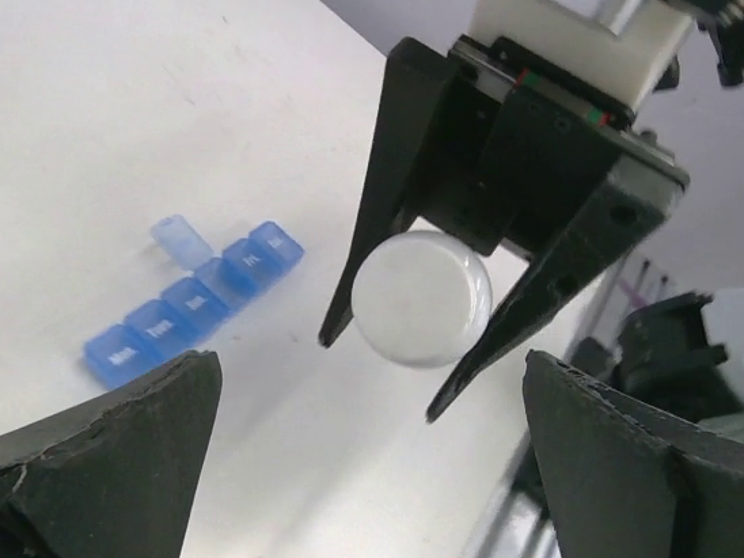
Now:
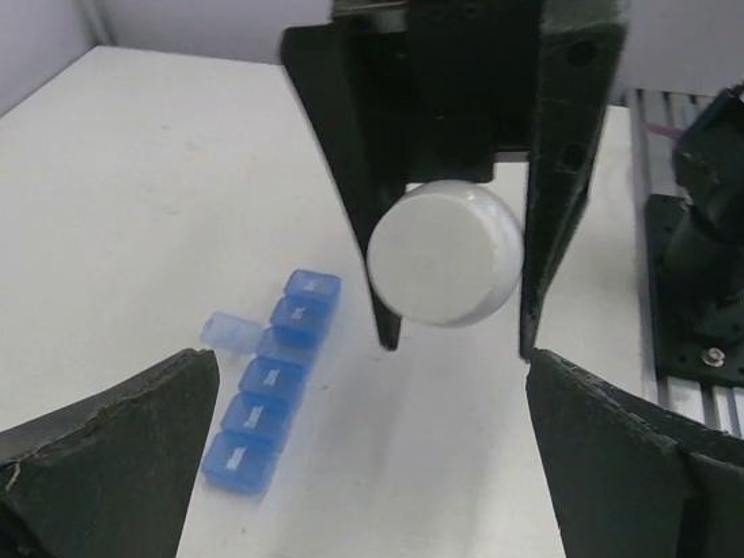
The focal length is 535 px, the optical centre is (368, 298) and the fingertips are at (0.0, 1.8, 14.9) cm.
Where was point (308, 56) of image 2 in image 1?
[414, 74]
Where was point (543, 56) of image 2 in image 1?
[594, 197]
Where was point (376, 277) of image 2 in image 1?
[355, 286]
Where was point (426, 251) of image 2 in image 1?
[413, 294]
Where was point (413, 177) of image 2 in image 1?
[427, 213]
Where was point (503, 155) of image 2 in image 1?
[507, 242]
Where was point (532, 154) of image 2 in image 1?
[536, 262]
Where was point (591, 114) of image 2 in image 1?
[599, 262]
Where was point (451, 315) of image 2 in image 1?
[398, 353]
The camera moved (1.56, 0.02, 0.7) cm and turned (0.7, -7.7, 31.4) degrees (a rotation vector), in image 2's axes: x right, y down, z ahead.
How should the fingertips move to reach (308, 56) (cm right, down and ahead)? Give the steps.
Match in image 1: (414, 74)
Lens distortion: small
With the camera's turn undone = (414, 74) rotated by (-0.7, 7.7, -31.4) degrees = (361, 70)
Disparity in x = 361 − 308 = 53 px
Pixels from centre = 361 − 368 = -7 px
Depth = (focal length × move right − pixels from centre × move ahead) ÷ disparity = (535 × 1.56 − (-7) × 0.7) ÷ 53 = (834.6 − (-4.9)) ÷ 53 = 839.5 ÷ 53 = 15.8 cm
Right of the camera = (x − centre x) × depth ÷ focal length = (308 − 368) × 15.8 ÷ 535 = -1.8 cm
Down from the camera = (y − centre y) × depth ÷ focal length = (56 − 298) × 15.8 ÷ 535 = -7.1 cm
From the fingertips = (right, down, depth) − fingertips = (-1.8, -7.1, 15.8) − (0.0, 1.8, 14.9) = (-1.8, -8.9, 0.9) cm
Would the fingertips close on that exact spot? no
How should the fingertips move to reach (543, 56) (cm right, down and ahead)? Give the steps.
Match in image 1: (594, 197)
Lens distortion: small
With the camera's turn undone = (594, 197) rotated by (-0.7, 7.7, -31.4) degrees = (588, 69)
Disparity in x = 588 − 543 = 45 px
Pixels from centre = 588 − 368 = 220 px
Depth = (focal length × move right − pixels from centre × move ahead) ÷ disparity = (535 × 1.56 − 220 × 0.7) ÷ 45 = (834.6 − 154) ÷ 45 = 680.6 ÷ 45 = 15.1 cm
Right of the camera = (x − centre x) × depth ÷ focal length = (543 − 368) × 15.1 ÷ 535 = 4.9 cm
Down from the camera = (y − centre y) × depth ÷ focal length = (56 − 298) × 15.1 ÷ 535 = -6.8 cm
From the fingertips = (right, down, depth) − fingertips = (4.9, -6.8, 15.1) − (0.0, 1.8, 14.9) = (4.9, -8.6, 0.2) cm
Would the fingertips close on that exact spot? no
